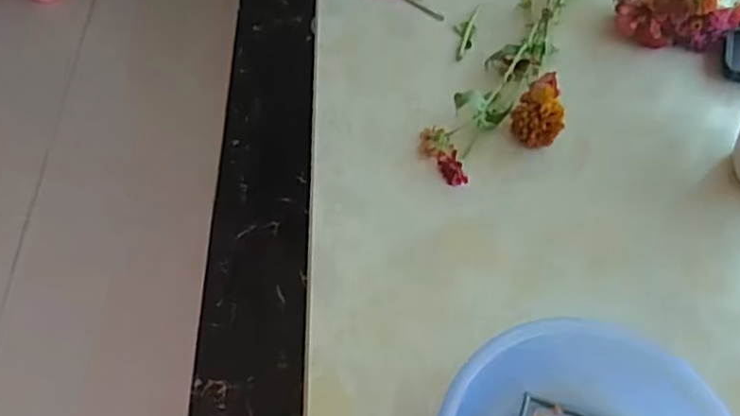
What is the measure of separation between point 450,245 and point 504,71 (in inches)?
8.43

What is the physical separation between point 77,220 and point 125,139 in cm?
22.2

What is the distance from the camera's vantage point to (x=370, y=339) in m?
0.608

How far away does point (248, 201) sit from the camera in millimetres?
1227

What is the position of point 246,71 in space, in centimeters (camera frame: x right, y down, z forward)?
(-25.3, -28.0, 137.7)

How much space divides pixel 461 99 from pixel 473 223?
131mm

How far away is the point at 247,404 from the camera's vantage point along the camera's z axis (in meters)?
1.035

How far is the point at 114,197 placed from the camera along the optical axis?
135.8 cm

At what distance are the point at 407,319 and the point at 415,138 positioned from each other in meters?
0.208

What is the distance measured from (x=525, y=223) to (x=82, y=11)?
1.196 m

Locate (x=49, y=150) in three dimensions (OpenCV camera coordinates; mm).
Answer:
(-607, -109, 1282)

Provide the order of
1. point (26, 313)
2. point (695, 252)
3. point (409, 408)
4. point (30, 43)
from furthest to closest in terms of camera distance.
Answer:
point (30, 43), point (26, 313), point (695, 252), point (409, 408)

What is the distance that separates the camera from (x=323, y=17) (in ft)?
2.680

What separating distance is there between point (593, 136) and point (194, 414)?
0.706m

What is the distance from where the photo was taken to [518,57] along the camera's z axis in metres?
0.747

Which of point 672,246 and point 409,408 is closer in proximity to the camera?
point 409,408

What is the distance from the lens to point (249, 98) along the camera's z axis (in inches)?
52.39

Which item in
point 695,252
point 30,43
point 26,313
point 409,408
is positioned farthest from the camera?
point 30,43

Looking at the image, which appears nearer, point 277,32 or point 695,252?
point 695,252

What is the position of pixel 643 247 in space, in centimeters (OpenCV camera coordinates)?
(26.7, 3.8, 65.5)

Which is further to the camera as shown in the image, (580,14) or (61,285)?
(61,285)

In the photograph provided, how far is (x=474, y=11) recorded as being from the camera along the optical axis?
32.42 inches

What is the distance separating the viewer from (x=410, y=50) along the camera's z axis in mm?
799
